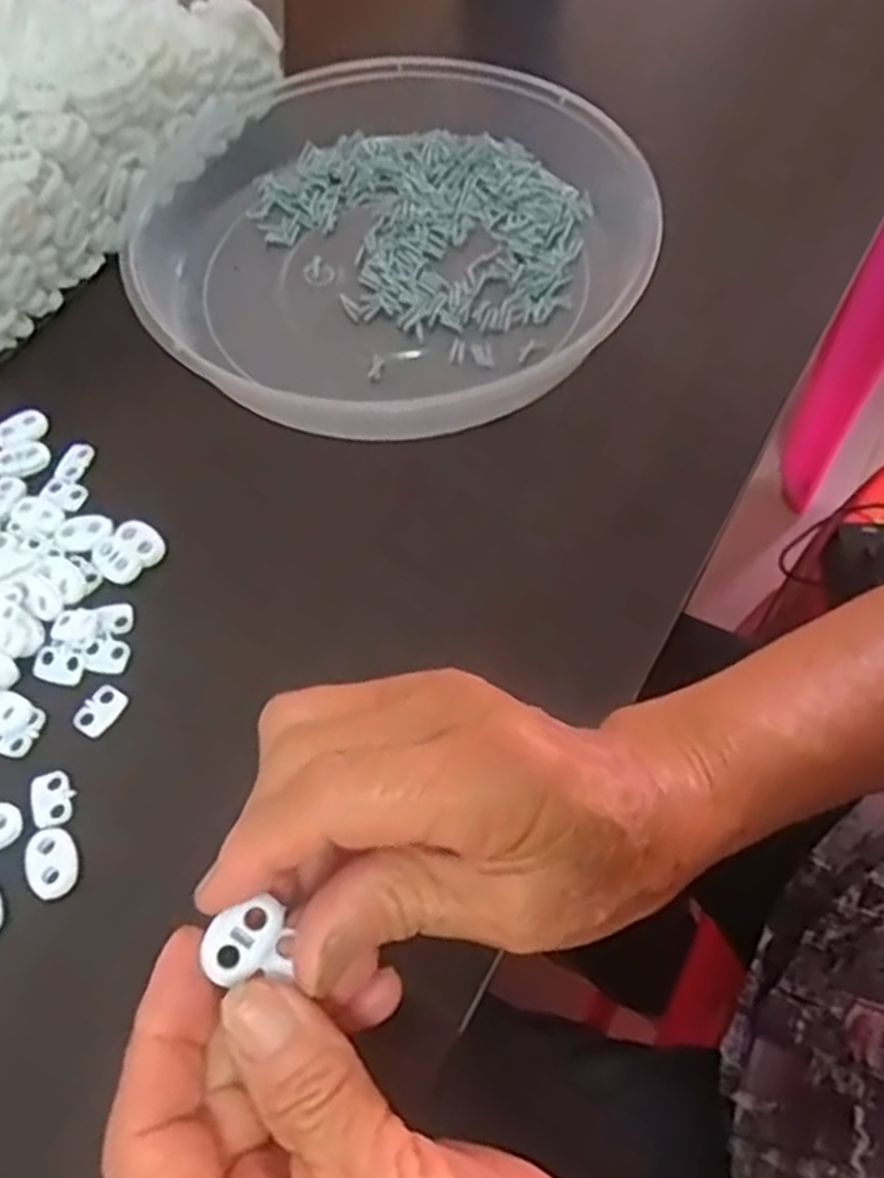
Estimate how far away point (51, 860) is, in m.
0.30
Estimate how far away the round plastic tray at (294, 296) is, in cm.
43.4
